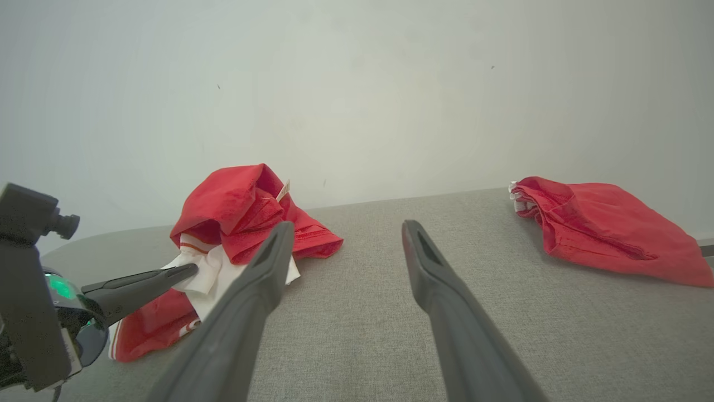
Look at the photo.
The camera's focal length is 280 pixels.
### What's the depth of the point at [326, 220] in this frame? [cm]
It's 44.9 cm away.

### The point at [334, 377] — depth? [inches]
Around 8.4 in.

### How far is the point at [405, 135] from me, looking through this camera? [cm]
About 59.7 cm from the camera.

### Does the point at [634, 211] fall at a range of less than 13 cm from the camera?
no

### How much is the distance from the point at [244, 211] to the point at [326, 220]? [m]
About 0.199 m.

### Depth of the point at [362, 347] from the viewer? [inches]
The point at [362, 347] sits about 9.2 in away.

